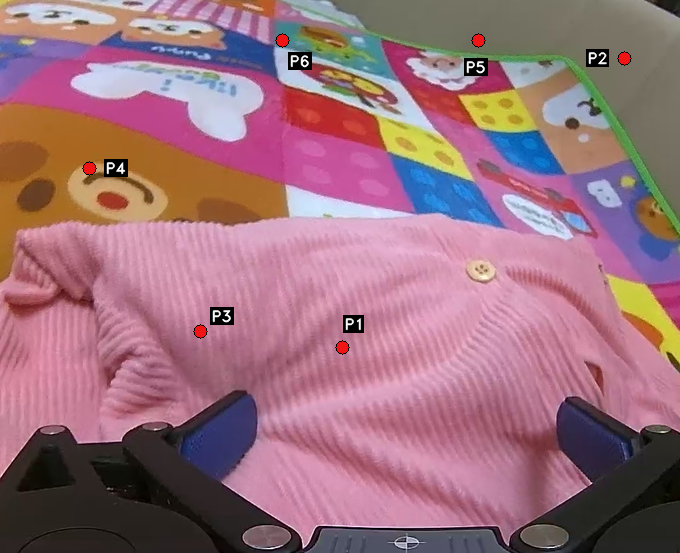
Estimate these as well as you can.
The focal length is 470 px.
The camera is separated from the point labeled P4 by 195 mm.
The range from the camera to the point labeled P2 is 538 mm.
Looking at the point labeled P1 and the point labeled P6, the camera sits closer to the point labeled P1.
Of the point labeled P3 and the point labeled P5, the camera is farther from the point labeled P5.
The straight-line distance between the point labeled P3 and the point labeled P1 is 46 mm.
